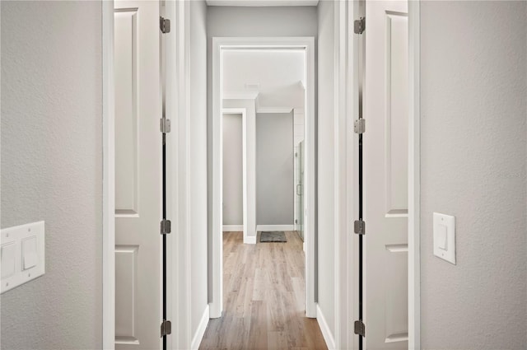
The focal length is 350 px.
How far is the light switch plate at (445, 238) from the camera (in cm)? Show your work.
Edges: (444, 214), (445, 260)
Physical span ~ 12.2 cm
Apparent span = sqrt((445 - 444)**2 + (260 - 214)**2) = 46 px
Distance = focal length * physical span / apparent span = 350 * 12.2 / 46 = 92.8 cm
